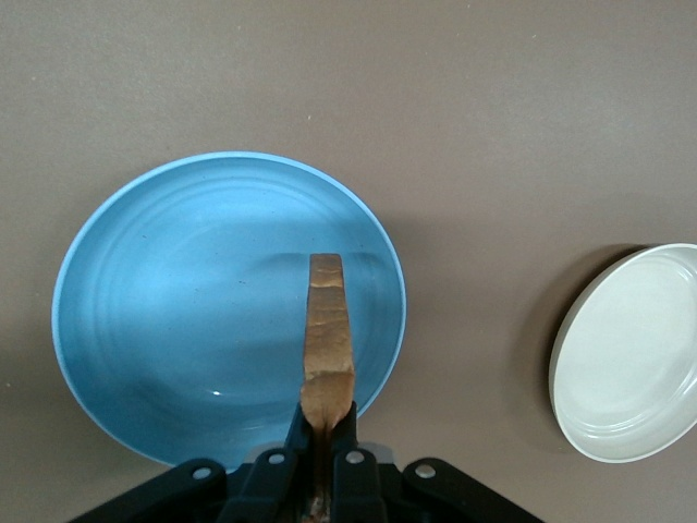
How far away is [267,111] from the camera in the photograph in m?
0.247

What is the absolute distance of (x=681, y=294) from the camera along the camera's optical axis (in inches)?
14.46

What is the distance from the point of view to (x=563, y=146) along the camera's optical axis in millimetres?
306

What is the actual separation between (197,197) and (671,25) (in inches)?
13.94

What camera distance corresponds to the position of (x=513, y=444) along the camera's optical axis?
364 millimetres

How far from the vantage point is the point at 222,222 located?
246mm

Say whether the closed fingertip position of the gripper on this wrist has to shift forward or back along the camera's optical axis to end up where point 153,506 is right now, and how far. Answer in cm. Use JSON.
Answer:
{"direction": "back", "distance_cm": 6.8}

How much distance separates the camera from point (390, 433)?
326 mm

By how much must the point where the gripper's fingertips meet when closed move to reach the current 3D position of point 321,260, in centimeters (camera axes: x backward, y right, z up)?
(-5.1, -0.5, 6.5)

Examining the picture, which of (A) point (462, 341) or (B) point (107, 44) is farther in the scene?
(A) point (462, 341)

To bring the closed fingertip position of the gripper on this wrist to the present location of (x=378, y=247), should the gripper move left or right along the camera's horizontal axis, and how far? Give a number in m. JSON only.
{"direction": "right", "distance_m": 0.027}

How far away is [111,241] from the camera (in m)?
0.223

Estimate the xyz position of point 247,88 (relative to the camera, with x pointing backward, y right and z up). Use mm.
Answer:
(-241, -60, 102)

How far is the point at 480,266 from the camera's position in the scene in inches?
12.26

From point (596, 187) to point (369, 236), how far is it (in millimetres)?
191

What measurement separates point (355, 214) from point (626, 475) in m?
0.394

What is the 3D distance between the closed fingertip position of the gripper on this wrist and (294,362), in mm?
113

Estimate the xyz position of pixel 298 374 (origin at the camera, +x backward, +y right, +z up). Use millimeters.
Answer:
(-277, -35, -71)

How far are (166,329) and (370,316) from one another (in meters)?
0.125

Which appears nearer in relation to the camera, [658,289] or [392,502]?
[392,502]

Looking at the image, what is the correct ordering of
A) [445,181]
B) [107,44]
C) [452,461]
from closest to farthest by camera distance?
[107,44], [445,181], [452,461]

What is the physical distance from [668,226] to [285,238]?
320 millimetres

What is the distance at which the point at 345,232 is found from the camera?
0.880 ft

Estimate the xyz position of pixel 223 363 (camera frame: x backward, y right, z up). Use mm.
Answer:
(-260, -79, -60)

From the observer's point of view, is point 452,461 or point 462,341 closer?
point 462,341

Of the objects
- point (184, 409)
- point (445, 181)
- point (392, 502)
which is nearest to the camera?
point (392, 502)

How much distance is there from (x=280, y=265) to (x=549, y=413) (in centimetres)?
27.4
